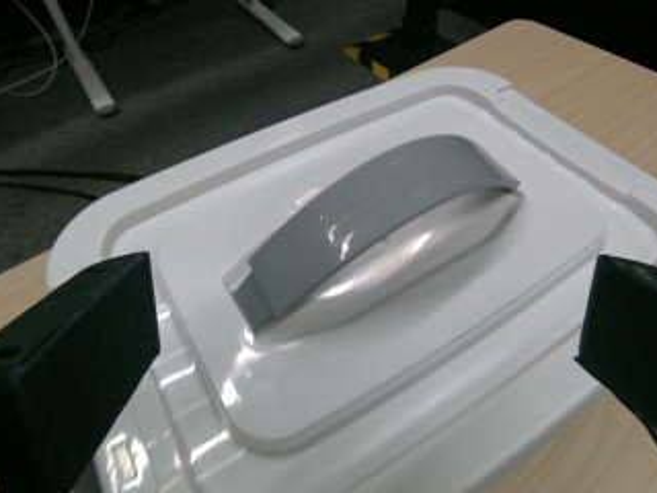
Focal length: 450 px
Prompt: Give the depth of the point at (198, 25) relative to the camera. (Unit: centimetres) No need to be exact. Answer in a sentence.
Response: The distance from the camera to the point at (198, 25) is 188 cm.

Prompt: Tell me: the point at (553, 239) or the point at (286, 54), which is nearer the camera? Answer in a sentence.
Response: Between the point at (553, 239) and the point at (286, 54), the lens is nearest to the point at (553, 239).

Prompt: Ranking the point at (230, 50) and the point at (42, 136) by distance from the camera, which comes out farther? Answer in a sentence.
Response: In this photo, of the point at (230, 50) and the point at (42, 136), the more distant one is the point at (230, 50).

Prompt: is the point at (526, 381) behind the point at (116, 93) depth-wise
Write 1 for yes and 0 for no.
Response: 0

Prompt: how far the point at (42, 136) from the point at (116, 93)
(Unit: centimetres) No need to be exact. Reply in plain English.
Response: Straight-line distance, the point at (42, 136) to the point at (116, 93): 29 cm.

